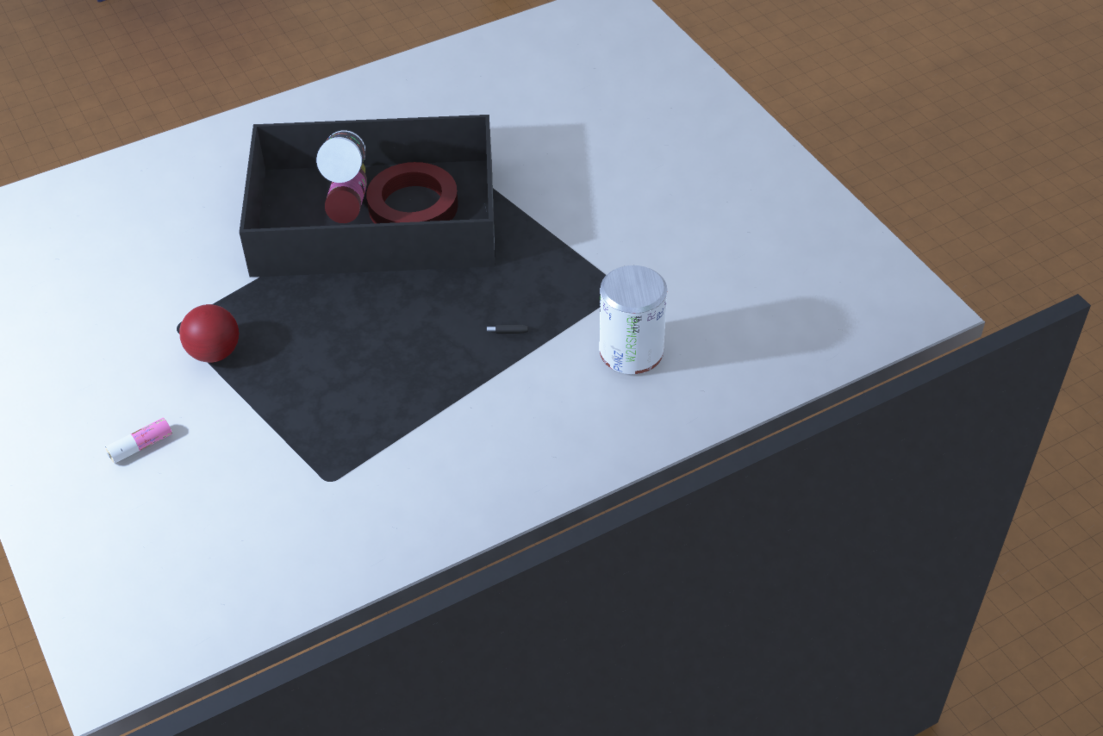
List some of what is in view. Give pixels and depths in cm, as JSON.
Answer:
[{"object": "battery", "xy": [138, 440], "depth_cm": 163.6}, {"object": "ball", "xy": [208, 333], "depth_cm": 168.6}]

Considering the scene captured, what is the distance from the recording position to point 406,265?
1.82 m

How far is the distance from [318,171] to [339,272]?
0.19 meters

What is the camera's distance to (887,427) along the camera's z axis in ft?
5.10

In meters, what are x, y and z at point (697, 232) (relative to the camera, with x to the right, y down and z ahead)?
(0.182, -0.169, 1.870)

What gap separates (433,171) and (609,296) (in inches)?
15.04

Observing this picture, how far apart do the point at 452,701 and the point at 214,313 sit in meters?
0.53

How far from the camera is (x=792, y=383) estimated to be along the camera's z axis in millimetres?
1702

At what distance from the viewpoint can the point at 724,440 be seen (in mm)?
1649

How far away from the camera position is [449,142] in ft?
6.35

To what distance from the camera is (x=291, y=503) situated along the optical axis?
159.9 centimetres

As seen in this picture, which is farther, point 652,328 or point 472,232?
point 472,232

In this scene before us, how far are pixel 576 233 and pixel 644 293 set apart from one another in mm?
252

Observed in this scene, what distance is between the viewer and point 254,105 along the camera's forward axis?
2.05m

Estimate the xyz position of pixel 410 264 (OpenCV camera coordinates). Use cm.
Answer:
(-17.1, -12.6, 182.3)

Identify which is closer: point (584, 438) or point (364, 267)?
point (584, 438)

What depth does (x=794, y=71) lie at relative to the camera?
335.3 cm

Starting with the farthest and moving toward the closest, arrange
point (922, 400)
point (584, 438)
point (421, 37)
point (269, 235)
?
point (421, 37) → point (269, 235) → point (584, 438) → point (922, 400)
